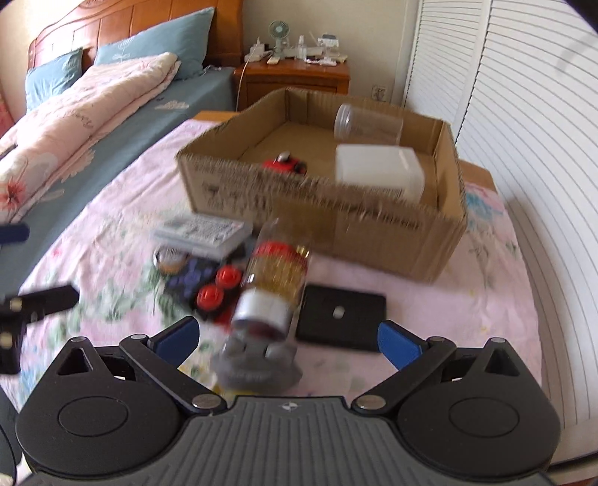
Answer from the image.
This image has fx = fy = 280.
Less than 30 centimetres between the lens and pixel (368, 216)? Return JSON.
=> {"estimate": true}
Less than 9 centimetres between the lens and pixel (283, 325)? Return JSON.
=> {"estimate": false}
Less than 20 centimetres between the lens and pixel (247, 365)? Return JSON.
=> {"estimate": true}
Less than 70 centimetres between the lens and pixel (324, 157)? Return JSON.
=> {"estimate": true}
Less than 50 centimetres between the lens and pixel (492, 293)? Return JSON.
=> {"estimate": true}
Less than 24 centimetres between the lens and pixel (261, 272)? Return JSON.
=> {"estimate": true}
